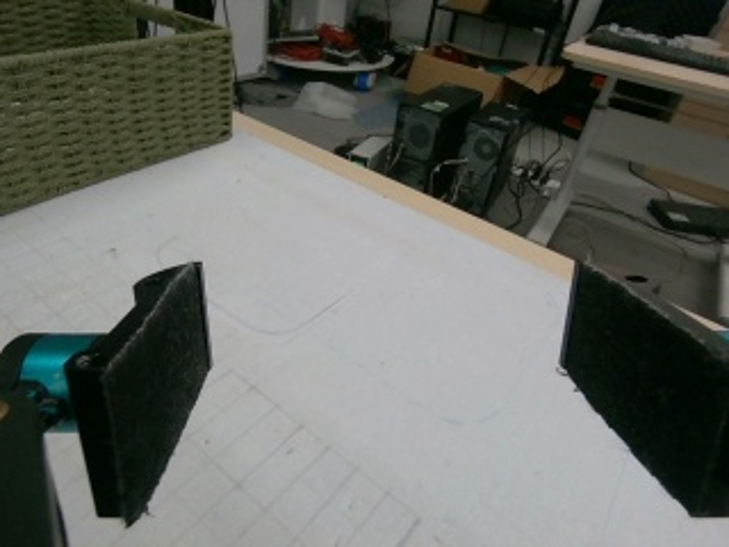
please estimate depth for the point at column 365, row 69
I'd estimate 2890 mm.
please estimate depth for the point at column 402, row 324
I'd estimate 357 mm.
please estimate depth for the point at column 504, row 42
I'd estimate 3131 mm.
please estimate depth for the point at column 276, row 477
I'd estimate 250 mm.
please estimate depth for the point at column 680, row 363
I'd estimate 74 mm.
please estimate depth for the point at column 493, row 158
I'd estimate 1748 mm.
